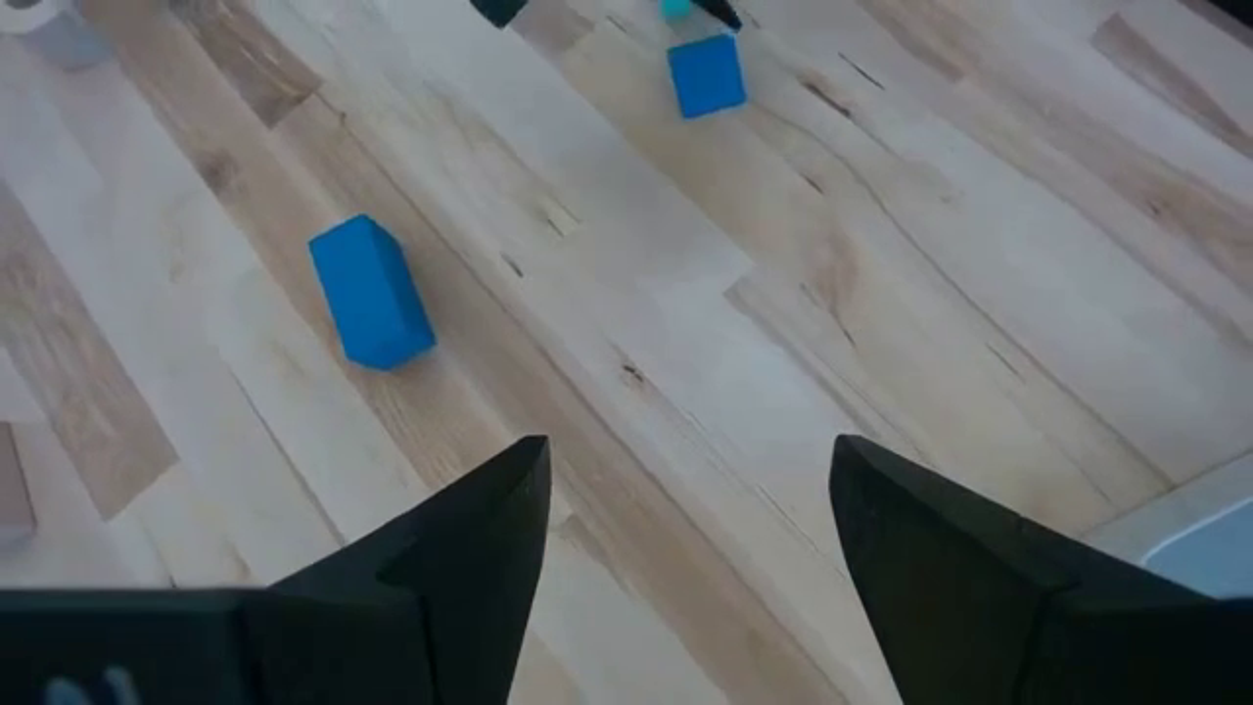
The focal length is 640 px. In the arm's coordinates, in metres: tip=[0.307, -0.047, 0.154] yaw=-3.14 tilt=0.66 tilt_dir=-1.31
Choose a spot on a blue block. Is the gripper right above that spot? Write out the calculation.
Blue block: at (359, 257)
Spot straight below the gripper: (735, 510)
Gap right in the image ≈ -0.157 m
Gap up in the image ≈ 0.106 m
Image right, in the arm's axes = (cos(yaw), sin(yaw)) = (cos(-3.14), sin(-3.14)) = (-1.000, -0.002)
Image up, in the arm's axes = (-sin(yaw), cos(yaw)) = (0.002, -1.000)
Move = gap right · image right + gap up · image up = -0.157 · (-1.000, -0.002) + 0.106 · (0.002, -1.000) = (0.157, -0.106) m
Goal = tip + move = (0.307, -0.047) + (0.157, -0.106) = (0.464, -0.153) m
Length of the move = √(0.157² + (-0.106)²) = 0.189 m
Lined up (within 0.02 m)? 0.189 ≥ 0.02, so no
